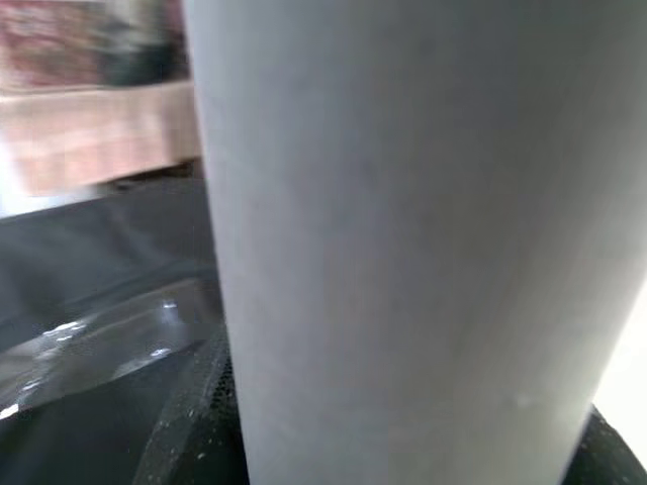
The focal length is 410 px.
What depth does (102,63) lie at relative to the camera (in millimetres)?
782

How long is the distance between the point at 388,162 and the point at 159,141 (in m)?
0.880

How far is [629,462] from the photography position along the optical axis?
0.201 ft

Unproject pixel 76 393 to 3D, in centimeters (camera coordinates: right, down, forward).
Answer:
(-11.8, 7.4, 19.4)

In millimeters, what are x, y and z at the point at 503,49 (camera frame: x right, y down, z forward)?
(16, -17, 36)

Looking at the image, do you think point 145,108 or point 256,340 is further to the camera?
point 145,108

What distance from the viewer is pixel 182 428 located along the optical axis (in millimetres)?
60

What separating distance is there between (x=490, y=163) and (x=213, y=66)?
1.20 inches

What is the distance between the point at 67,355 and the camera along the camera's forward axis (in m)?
0.213

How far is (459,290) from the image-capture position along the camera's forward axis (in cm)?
4.6

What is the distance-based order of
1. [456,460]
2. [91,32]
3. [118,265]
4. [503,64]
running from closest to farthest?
1. [503,64]
2. [456,460]
3. [118,265]
4. [91,32]

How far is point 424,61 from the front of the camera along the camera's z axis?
0.121 ft

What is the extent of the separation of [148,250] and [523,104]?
291 millimetres

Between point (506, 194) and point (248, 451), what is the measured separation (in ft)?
0.173

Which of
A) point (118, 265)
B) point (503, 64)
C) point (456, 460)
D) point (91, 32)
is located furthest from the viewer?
point (91, 32)

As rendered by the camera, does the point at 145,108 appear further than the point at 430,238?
Yes

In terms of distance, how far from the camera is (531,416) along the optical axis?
0.185 ft

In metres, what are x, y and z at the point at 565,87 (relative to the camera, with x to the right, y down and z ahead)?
(0.023, -0.014, 0.038)

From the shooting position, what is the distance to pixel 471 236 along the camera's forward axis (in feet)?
0.143

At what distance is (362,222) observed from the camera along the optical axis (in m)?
0.044

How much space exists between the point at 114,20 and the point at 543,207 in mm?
942

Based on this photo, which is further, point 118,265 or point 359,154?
point 118,265

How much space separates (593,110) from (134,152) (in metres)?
0.888
